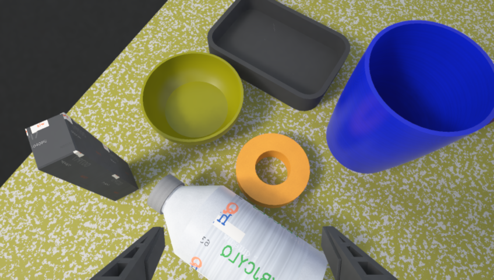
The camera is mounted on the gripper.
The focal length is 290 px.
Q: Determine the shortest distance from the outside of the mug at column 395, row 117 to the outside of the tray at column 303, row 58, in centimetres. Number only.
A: 1.7
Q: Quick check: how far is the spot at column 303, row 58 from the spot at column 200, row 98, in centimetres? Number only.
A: 12.1
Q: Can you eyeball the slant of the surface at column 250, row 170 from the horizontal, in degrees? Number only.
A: 0
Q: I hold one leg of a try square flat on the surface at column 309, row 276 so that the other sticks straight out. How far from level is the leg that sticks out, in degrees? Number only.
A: 72
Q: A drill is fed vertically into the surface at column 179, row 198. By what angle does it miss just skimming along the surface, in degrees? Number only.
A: 55
